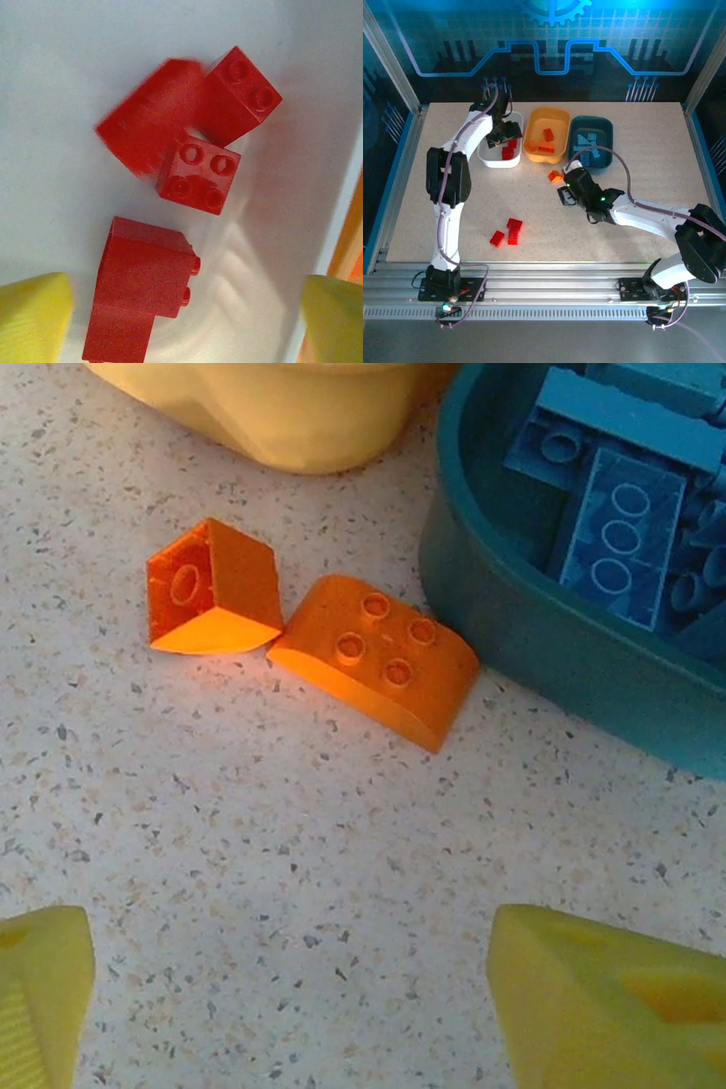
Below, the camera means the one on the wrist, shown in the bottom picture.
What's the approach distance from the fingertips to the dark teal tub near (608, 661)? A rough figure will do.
Looks like 8 centimeters.
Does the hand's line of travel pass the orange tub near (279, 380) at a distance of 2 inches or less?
no
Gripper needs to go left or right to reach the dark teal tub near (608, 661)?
Going by the photo, right.
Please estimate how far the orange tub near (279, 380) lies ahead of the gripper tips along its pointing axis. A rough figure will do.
About 13 centimeters, forward only.
